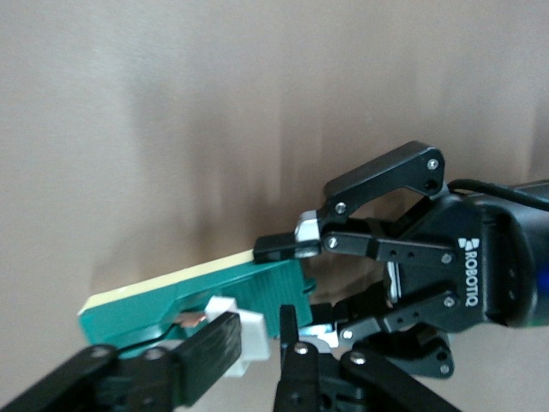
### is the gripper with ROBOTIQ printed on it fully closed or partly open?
It's partly open.

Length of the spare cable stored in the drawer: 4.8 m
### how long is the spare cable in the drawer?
4.8 m

### is the spot at (181, 302) further away than 3 inches from cam
yes

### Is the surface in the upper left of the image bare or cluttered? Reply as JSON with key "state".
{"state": "bare"}

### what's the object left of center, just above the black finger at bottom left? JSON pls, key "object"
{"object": "green block with a cream-colored top edge"}

### Please compute the straight-line distance between the point at (339, 84) and the spot at (181, 302). Answer in a sentence.
The point at (339, 84) and the spot at (181, 302) are 5.7 inches apart.

### So how far away from us is the point at (50, 187) in this picture? Answer in a sentence.
The camera sees the point at (50, 187) at a depth of 6.7 inches.

### The point at (50, 187) and the point at (97, 291): distance? Answer in a sentence.
A string stretched from the point at (50, 187) to the point at (97, 291) would measure 2.5 inches.

